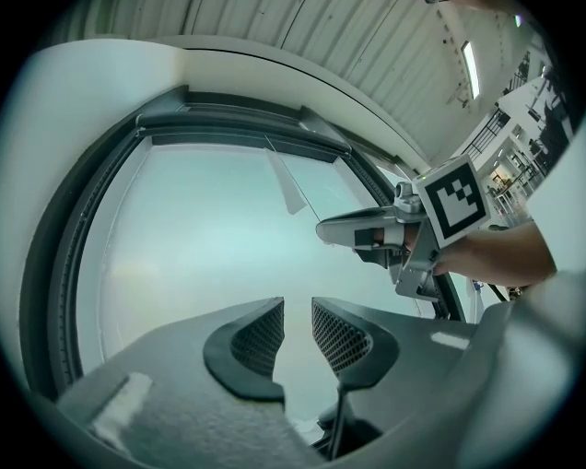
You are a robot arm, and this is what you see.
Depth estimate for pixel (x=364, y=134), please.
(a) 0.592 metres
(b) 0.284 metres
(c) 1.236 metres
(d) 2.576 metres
c
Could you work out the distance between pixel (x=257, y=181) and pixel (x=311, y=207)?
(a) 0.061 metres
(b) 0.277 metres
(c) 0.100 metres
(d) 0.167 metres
d
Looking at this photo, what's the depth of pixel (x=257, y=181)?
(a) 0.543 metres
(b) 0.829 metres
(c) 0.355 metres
c
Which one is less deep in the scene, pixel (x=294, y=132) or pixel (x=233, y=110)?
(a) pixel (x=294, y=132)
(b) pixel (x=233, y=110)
a
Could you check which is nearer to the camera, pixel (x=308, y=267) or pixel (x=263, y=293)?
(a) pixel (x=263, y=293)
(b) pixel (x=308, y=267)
a
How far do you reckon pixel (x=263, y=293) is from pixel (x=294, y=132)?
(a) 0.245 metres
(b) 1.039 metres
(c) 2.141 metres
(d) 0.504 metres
d
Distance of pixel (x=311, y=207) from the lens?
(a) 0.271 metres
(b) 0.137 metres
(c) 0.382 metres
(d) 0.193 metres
c
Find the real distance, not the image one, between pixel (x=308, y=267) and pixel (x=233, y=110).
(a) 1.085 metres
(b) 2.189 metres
a
